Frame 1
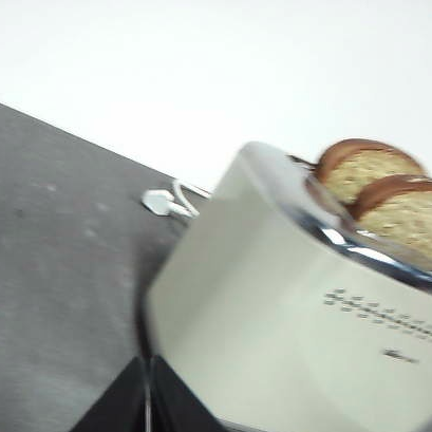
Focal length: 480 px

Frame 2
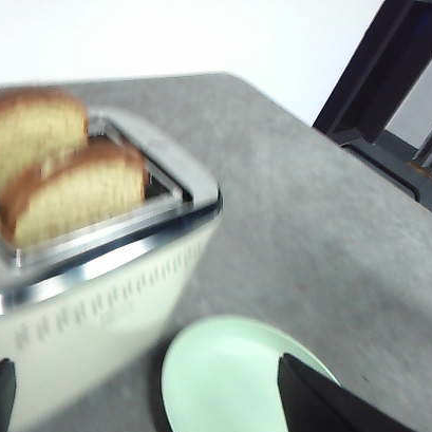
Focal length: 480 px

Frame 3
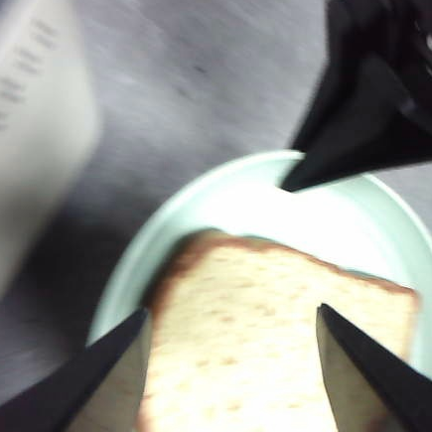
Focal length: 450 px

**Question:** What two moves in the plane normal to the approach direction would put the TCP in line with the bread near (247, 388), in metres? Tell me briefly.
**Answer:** Jog 0.004 metres right and 0.063 metres down.

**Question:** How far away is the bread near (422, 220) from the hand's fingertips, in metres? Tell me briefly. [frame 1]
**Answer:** That's about 0.266 metres.

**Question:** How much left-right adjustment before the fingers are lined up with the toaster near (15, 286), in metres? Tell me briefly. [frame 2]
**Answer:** Looks like 0.071 metres left.

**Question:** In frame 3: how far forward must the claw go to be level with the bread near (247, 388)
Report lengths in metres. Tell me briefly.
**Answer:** Estimated 0.043 metres.

